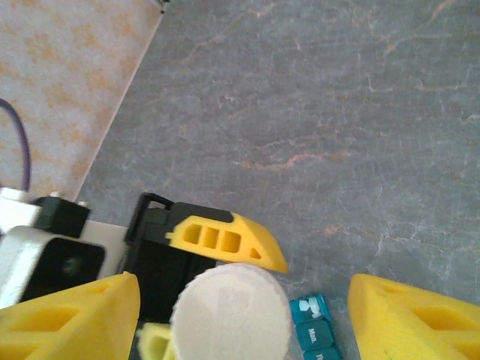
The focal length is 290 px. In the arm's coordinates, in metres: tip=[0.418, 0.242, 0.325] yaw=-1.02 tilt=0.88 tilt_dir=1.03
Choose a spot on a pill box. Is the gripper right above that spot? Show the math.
Pill box: at (314, 330)
Where the gripper would land: (260, 285)
Gap right in the image ~ -0.064 m, after correcting for the viewing angle (in raw pixels, the point is right of the landing spot)
Gap up in the image ~ -0.064 m
Image right, in the arm's axes = (cos(yaw), sin(yaw)) = (cos(-1.02), sin(-1.02)) = (0.523, -0.852)
Image up, in the arm's axes = (-sin(yaw), cos(yaw)) = (0.852, 0.523)
Move = gap right * image right + gap up * image up = -0.064 * (0.523, -0.852) + (-0.064) * (0.852, 0.523) = (-0.088, 0.021) m
Goal = tip + move = (0.418, 0.242) + (-0.088, 0.021) = (0.330, 0.263) m
Length of the move = sqrt((-0.088)**2 + 0.021**2) = 0.090 m
Lined up (within 0.02 m)? 0.090 >= 0.02, so no
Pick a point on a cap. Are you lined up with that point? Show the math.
Cap: at (230, 310)
Where the gripper would land: (260, 285)
Gap right in the image ~ -0.010 m
Gap up in the image ~ -0.009 m
Image right, in the arm's axes = (cos(yaw), sin(yaw)) = (cos(-1.02), sin(-1.02)) = (0.523, -0.852)
Image up, in the arm's axes = (-sin(yaw), cos(yaw)) = (0.852, 0.523)
Move = gap right * image right + gap up * image up = -0.010 * (0.523, -0.852) + (-0.009) * (0.852, 0.523) = (-0.013, 0.004) m
Goal = tip + move = (0.418, 0.242) + (-0.013, 0.004) = (0.405, 0.246) m
Length of the move = sqrt((-0.013)**2 + 0.004**2) = 0.014 m
Lined up (within 0.02 m)? 0.014 < 0.02, so yes
